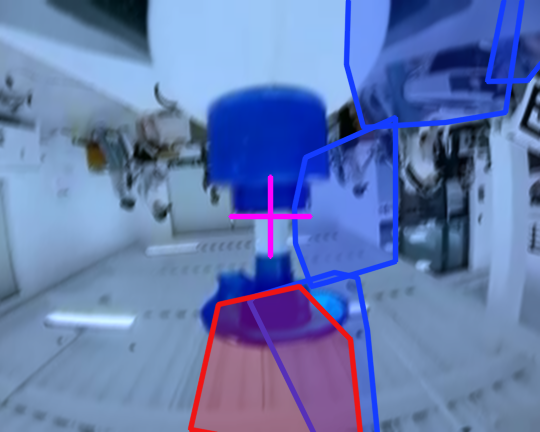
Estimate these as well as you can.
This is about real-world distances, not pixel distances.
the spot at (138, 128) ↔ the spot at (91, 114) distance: 0.9m
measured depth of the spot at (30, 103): 2.2m
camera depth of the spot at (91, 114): 3.2m
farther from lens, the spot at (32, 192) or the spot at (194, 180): the spot at (194, 180)
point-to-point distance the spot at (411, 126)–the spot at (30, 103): 4.2m
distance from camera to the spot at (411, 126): 2.3m
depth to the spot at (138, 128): 3.1m
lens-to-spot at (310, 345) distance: 2.5m
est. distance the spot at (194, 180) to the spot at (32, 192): 3.6m
